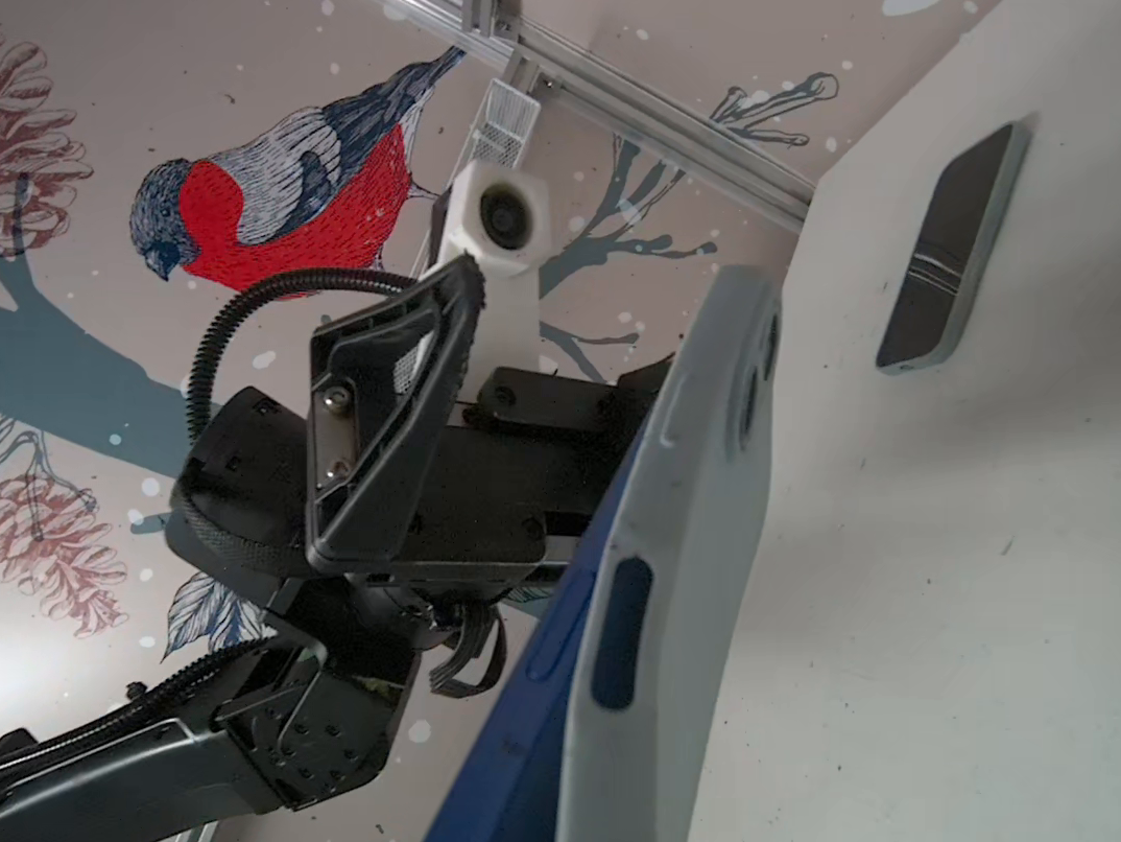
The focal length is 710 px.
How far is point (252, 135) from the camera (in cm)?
74.2
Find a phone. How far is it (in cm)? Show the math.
Location: (974, 189)
Endpoints: (910, 369), (992, 132)
Apparent size = √((992 - 910)² + (369 - 132)²) = 251 px
Actual size ≈ 15.5 cm
Distance = focal length · actual size / apparent size = 710 · 15.5 / 251 = 43.8 cm
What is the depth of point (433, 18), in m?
0.769
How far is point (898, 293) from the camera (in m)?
0.496
